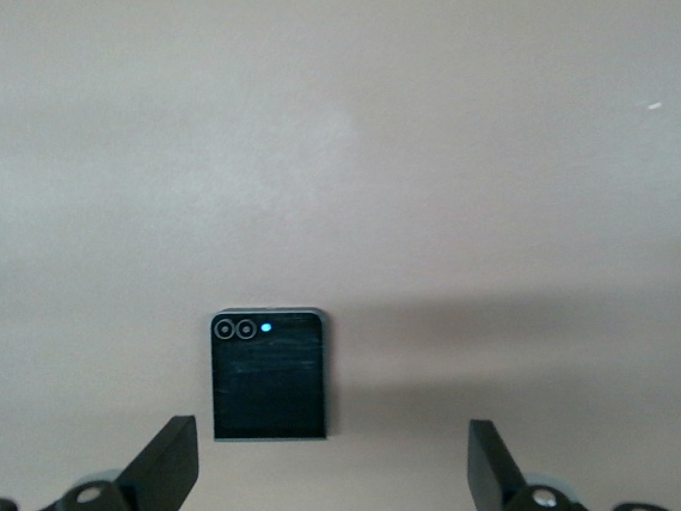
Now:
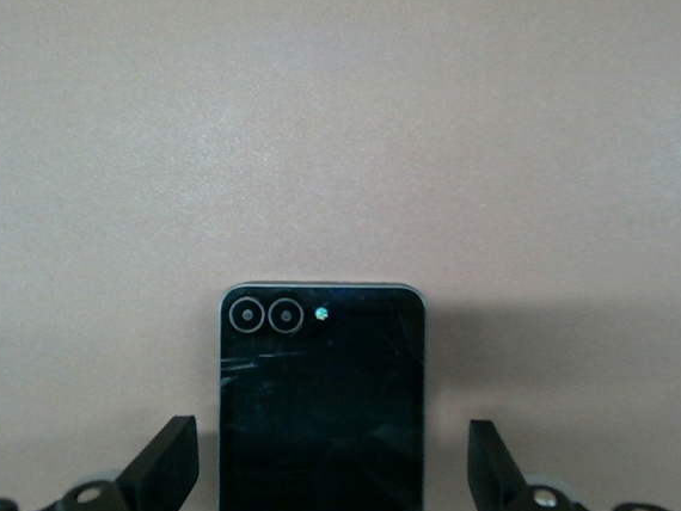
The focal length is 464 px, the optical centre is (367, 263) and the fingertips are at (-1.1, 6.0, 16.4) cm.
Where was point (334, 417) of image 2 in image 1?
[280, 384]
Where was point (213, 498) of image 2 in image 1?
[209, 431]
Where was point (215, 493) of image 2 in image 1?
[211, 428]
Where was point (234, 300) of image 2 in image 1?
[217, 321]
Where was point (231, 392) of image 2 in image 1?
[217, 372]
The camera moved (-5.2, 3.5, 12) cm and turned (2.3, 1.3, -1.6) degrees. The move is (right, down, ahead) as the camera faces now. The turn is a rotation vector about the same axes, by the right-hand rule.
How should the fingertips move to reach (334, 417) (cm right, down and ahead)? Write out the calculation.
Same point in image 1: (280, 384)
Lens distortion: small
Corrected for the turn = (280, 384) rotated by (-2.3, -1.3, 1.6) degrees = (264, 402)
Parallax in x = 264 − 334 = -70 px
Pixels from centre = 264 − 367 = -103 px
Depth = (focal length × move right − pixels from centre × move ahead) / parallax = (464 × (-5.2) − (-103) × 12) / (-70) = (-2412.8 − (-1236)) / (-70) = -1176.8 / (-70) = 16.8 cm
Right of the camera = (x − centre x) × depth / focal length = (334 − 367) × 16.8 / 464 = -1.2 cm
Down from the camera = (y − centre y) × depth / focal length = (417 − 263) × 16.8 / 464 = 5.6 cm
From the fingertips = (right, down, depth) − fingertips = (-1.2, 5.6, 16.8) − (-1.1, 6.0, 16.4) = (-0.1, -0.4, 0.4) cm
Between the fingers? yes
